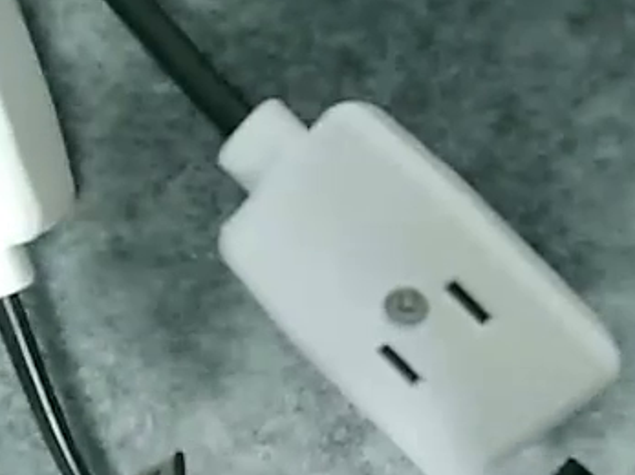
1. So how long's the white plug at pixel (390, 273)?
close to 60 mm
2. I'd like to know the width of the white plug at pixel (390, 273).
It's about 32 mm across.
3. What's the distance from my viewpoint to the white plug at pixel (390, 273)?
Roughly 111 mm from the viewpoint.
